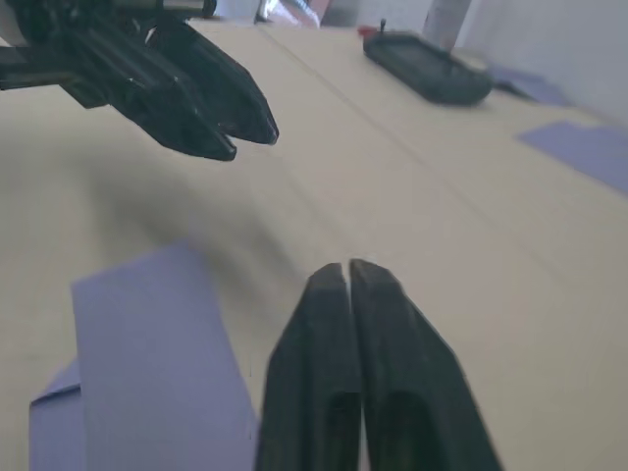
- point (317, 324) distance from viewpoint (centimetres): 6.9
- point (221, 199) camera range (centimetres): 23.9
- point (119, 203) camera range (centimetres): 22.2
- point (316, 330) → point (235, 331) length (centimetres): 11.3
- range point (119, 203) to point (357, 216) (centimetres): 14.3
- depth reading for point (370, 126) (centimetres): 35.6
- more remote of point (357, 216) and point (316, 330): point (357, 216)
